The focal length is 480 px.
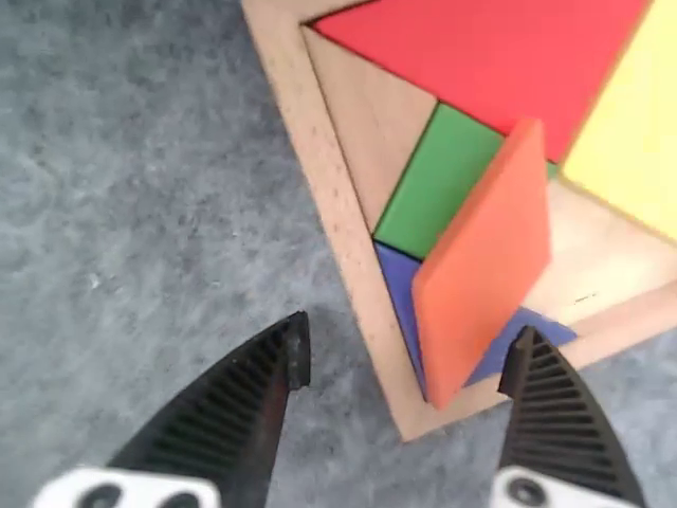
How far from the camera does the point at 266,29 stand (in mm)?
107

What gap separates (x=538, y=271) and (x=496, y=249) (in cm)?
2.4

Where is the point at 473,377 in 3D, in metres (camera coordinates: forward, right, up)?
(0.152, 0.044, -0.040)

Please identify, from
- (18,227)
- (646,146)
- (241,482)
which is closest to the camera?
(241,482)

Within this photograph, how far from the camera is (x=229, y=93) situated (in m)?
0.12

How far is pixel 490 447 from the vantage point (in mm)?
163

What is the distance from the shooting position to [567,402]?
95 millimetres

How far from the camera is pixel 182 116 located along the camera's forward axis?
116 millimetres

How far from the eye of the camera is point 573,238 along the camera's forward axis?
146mm

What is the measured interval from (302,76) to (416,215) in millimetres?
45

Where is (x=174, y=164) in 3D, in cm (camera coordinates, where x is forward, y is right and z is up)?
(11.8, -3.9, 2.1)

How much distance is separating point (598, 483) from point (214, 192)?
0.10 meters

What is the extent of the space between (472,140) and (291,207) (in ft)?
0.17

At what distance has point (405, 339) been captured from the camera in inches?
5.40

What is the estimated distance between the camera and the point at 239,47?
0.12 metres

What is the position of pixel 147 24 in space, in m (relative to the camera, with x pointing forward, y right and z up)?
(0.109, -0.042, 0.051)

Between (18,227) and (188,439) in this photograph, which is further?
(18,227)

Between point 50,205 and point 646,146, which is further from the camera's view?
point 646,146

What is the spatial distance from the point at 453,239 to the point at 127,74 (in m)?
0.09

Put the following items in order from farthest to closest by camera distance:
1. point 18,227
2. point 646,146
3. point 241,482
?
1. point 646,146
2. point 18,227
3. point 241,482

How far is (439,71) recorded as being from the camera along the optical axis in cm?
11.9

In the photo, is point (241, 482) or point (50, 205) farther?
point (50, 205)

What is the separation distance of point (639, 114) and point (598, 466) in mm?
99
